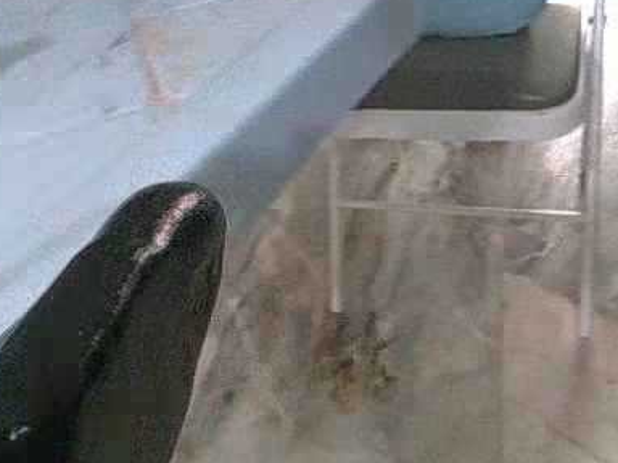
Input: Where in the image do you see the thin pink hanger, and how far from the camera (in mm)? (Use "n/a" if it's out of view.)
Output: n/a
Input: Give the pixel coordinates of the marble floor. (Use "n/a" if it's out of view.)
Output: column 515, row 409
